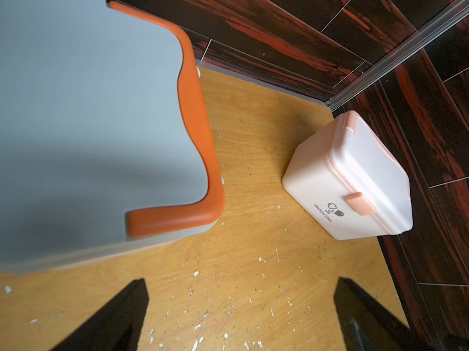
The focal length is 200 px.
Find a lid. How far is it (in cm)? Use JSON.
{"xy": [368, 167], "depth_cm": 34.3}
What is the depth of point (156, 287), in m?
0.26
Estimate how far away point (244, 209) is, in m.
0.37
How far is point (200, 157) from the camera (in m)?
0.17
